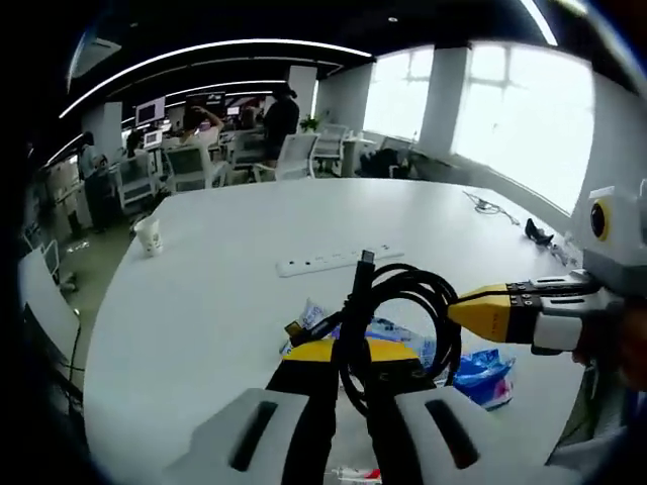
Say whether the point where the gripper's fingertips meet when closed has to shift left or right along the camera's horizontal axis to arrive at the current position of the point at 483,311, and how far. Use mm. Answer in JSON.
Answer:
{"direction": "right", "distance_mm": 91}

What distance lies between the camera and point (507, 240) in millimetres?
674

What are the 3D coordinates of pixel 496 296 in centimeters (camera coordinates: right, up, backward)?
(10.1, -3.2, -11.2)

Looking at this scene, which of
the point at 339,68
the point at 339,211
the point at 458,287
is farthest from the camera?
the point at 339,68

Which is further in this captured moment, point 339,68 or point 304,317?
point 339,68

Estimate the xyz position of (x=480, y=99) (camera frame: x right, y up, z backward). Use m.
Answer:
(1.658, 1.805, -1.706)

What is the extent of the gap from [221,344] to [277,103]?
2519 millimetres

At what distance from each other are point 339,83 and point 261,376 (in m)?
6.071

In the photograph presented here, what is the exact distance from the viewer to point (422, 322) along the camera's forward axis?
334 millimetres

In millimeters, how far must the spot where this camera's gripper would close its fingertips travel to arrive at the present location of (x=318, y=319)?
191

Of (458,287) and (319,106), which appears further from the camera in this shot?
(319,106)

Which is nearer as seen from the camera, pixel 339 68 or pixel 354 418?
pixel 354 418

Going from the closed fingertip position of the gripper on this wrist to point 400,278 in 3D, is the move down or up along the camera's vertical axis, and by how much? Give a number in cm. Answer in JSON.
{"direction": "up", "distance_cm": 2.9}

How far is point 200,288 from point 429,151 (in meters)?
3.146

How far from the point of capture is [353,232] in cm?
56.0

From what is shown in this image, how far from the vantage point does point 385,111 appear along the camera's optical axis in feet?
10.789

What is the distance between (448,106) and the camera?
214.4cm

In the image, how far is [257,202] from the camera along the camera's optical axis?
0.662 metres

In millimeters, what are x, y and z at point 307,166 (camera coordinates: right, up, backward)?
(-375, 863, -2103)

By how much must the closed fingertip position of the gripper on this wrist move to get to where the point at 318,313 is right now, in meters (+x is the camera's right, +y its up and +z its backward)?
(-0.035, -0.047, -0.186)

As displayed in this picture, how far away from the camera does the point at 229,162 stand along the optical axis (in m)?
2.135

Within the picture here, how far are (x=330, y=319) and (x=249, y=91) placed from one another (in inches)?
243.01

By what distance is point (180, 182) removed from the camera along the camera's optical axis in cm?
155.8

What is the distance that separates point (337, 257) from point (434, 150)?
9.335 feet

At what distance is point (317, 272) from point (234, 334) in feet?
0.660

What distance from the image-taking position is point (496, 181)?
6.093ft

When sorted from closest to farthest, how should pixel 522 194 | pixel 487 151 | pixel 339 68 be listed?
1. pixel 522 194
2. pixel 487 151
3. pixel 339 68
